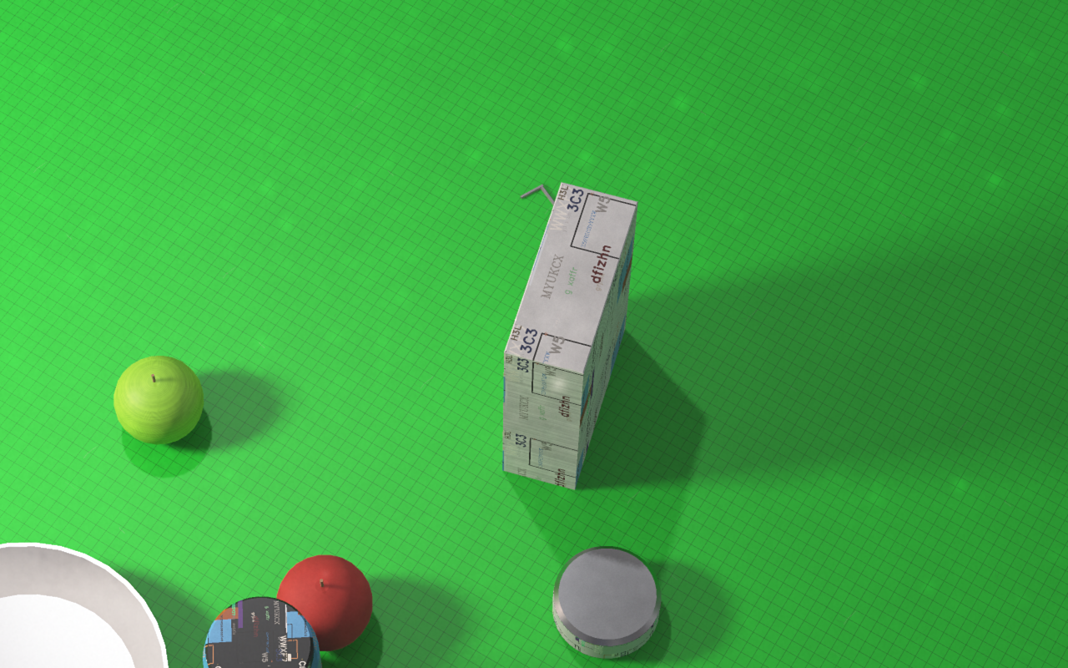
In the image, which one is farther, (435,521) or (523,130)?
(523,130)

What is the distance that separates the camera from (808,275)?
2.168 meters

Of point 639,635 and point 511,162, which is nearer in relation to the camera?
point 639,635

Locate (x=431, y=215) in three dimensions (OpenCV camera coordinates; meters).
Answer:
(-0.088, -0.103, 2.190)

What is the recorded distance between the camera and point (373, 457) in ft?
6.819

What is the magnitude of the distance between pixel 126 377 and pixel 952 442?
2.227 feet

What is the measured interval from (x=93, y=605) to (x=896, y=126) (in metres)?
0.814

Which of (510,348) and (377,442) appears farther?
(377,442)

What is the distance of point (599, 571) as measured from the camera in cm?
199.6

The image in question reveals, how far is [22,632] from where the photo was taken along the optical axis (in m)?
1.996

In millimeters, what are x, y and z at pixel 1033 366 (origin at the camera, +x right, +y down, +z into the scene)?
(420, 28, 2129)

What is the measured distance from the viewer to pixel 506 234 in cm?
218.2

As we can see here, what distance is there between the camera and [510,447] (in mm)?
2033

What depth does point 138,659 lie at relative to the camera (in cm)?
197.9

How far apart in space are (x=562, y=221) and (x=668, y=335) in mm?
228

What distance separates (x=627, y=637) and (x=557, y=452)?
15.8 centimetres

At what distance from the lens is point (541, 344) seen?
6.225 feet
